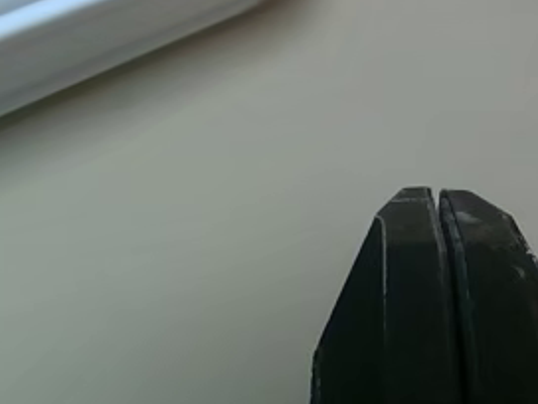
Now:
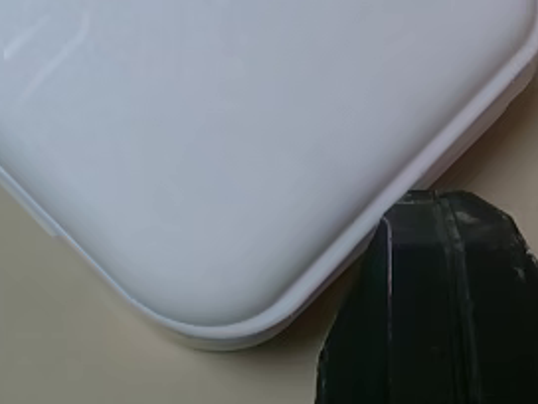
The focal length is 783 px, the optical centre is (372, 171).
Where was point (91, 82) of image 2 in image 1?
out of view
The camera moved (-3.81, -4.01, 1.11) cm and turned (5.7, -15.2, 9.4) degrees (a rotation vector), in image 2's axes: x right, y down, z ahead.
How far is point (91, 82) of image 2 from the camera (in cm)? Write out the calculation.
Same point in image 1: out of view, so can't triangulate
Depth: about 12.2 cm
